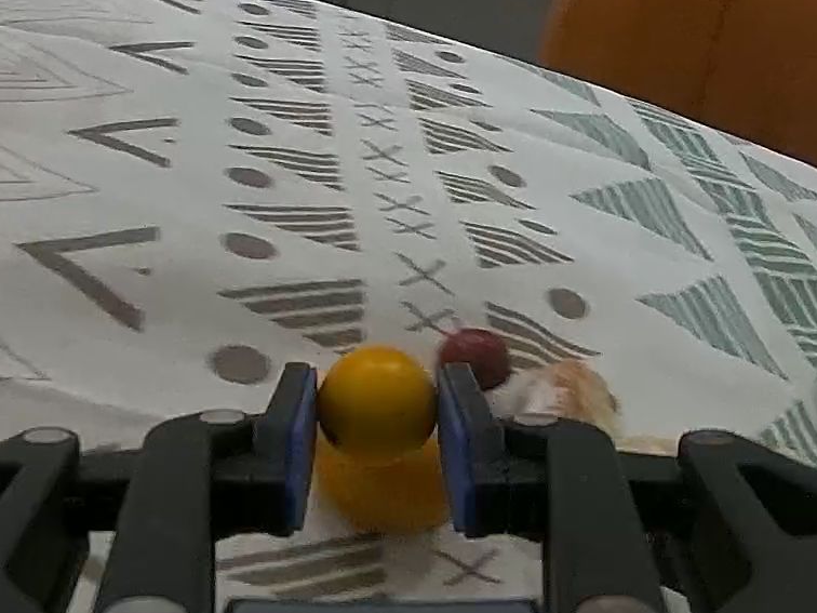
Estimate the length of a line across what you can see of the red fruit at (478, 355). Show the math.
Real span ≈ 2.4 cm
Opposite edges: (446, 336), (509, 373)
Apparent span = √((509 − 446)² + (373 − 336)²) = 73 px
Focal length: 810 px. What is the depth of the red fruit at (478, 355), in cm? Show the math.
Distance from the camera = focal length × real span / apparent span = 810 × 2.4 / 73 = 26.6 cm
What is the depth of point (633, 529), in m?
0.07
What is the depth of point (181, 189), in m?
0.29
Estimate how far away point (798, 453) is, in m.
0.28
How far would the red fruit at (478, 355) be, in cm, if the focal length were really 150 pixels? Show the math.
Distance from the camera = focal length × real span / apparent span = 150 × 2.4 / 73 = 4.9 cm
